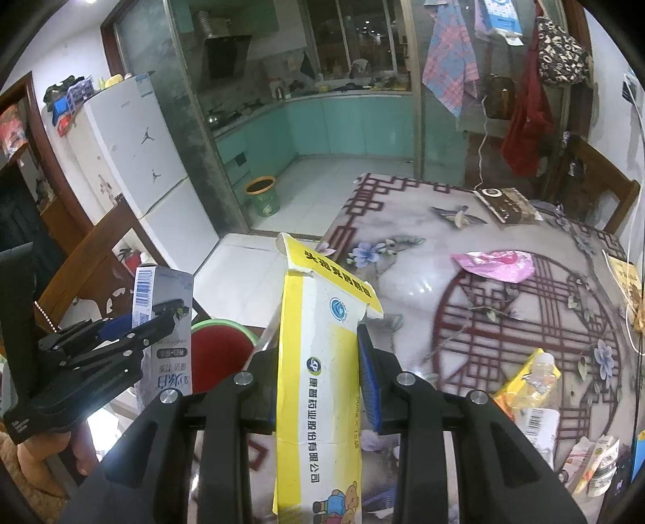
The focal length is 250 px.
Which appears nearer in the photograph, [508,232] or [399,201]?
[508,232]

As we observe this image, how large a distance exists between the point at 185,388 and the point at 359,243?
38.7cm

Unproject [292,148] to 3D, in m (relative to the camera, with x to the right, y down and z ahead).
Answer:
(-0.353, -1.426, 2.613)

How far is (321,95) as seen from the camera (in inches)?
81.50

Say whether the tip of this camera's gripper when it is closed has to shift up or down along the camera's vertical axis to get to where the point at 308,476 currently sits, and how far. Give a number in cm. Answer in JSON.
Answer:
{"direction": "down", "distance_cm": 3.3}

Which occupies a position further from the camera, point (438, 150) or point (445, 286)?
point (438, 150)

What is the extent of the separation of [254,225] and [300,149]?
1337 millimetres

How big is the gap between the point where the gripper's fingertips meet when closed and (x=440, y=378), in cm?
23.7

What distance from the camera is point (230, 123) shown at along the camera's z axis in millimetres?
1730

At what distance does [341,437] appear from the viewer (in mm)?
79

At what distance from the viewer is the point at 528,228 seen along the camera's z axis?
42.7cm

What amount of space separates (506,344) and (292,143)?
285.4 centimetres

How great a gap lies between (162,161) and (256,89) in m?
1.95

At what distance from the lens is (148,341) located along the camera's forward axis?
0.487ft

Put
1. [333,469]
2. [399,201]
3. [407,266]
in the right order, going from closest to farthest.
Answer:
[333,469], [407,266], [399,201]

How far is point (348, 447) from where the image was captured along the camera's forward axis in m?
0.08

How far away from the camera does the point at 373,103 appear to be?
1.95m

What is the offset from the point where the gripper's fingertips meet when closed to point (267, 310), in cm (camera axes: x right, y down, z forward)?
(-30.8, 18.0, 121.1)

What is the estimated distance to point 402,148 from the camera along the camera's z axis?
2218 millimetres

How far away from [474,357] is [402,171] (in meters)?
2.22

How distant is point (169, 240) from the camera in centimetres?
140.5

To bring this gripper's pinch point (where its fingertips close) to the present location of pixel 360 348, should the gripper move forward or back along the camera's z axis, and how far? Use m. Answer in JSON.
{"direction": "back", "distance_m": 0.027}

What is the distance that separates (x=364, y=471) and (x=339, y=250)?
0.37 metres

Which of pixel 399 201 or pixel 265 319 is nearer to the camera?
pixel 399 201

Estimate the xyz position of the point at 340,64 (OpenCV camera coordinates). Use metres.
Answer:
(0.200, -2.426, 2.143)

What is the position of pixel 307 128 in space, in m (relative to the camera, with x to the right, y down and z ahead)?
(-0.176, -1.578, 2.406)

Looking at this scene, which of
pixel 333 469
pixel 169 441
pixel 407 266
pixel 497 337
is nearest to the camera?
pixel 169 441
